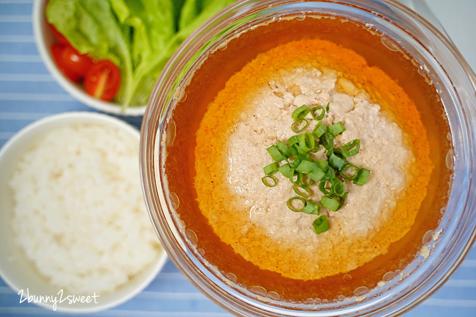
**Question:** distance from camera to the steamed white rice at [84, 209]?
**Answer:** 257 mm

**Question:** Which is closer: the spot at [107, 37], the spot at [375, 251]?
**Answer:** the spot at [375, 251]

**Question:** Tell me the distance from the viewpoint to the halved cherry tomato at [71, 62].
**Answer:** 250 mm

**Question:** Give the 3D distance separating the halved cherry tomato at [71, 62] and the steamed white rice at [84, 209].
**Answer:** 90 mm

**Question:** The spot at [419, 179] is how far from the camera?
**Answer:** 179 mm

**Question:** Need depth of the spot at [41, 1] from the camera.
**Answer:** 232 mm

